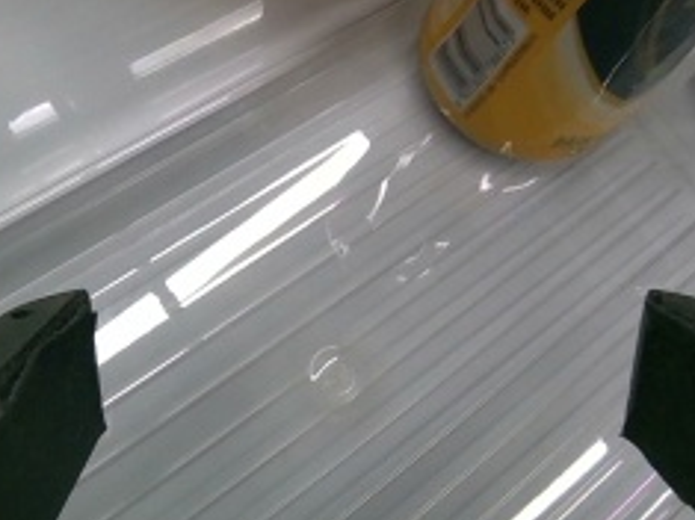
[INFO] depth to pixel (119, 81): 163 millimeters
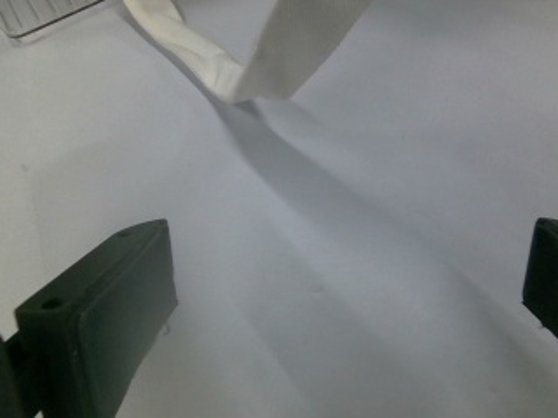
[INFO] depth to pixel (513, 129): 139 millimeters
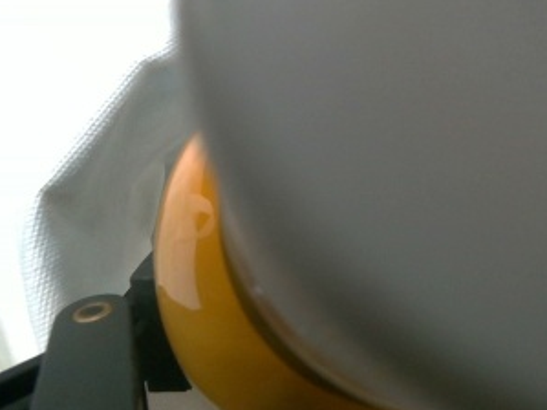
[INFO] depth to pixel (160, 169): 140 millimeters
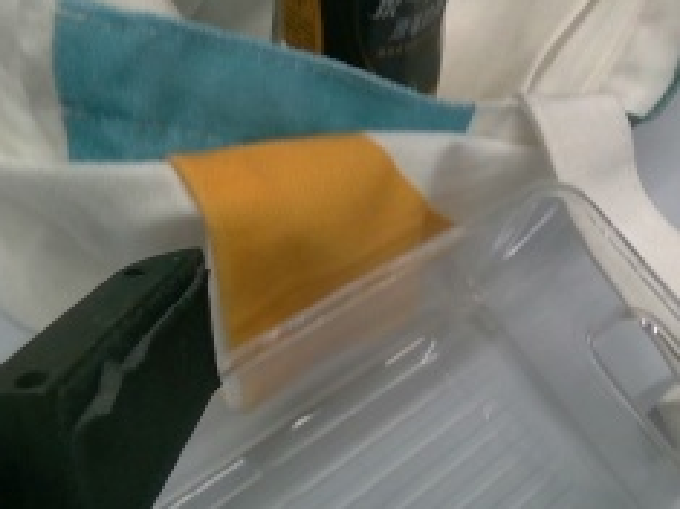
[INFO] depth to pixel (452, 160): 147 millimeters
